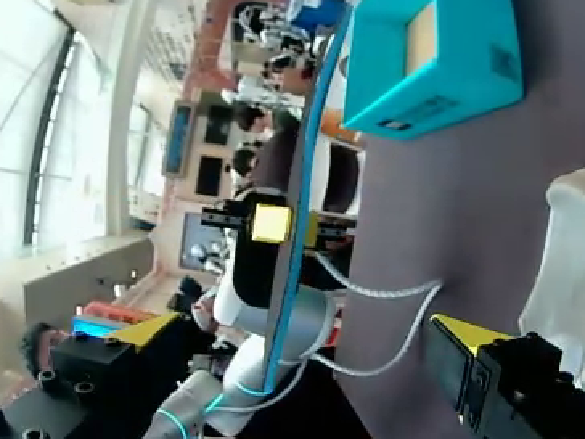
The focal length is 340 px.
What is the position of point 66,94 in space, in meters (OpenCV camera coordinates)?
(-5.182, -2.731, 6.056)

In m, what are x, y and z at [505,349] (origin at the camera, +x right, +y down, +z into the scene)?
(0.054, 0.035, 0.071)

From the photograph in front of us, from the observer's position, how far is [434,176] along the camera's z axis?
1.803ft

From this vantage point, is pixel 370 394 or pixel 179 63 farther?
pixel 179 63

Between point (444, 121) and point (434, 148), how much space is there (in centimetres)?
7.4

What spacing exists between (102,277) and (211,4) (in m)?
5.98

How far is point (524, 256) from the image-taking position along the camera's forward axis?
1.070ft

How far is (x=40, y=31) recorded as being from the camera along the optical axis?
4985 millimetres

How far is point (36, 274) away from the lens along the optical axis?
501.2 cm

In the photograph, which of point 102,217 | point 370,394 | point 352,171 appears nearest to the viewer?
point 370,394

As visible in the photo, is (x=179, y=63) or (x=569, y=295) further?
(x=179, y=63)

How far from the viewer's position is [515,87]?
32.9 centimetres

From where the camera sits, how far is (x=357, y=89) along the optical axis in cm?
66.0

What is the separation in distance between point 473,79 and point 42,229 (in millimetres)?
8429

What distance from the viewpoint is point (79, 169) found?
6.51 meters

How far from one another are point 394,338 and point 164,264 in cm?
696.3

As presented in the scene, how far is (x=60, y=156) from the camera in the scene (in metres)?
6.32
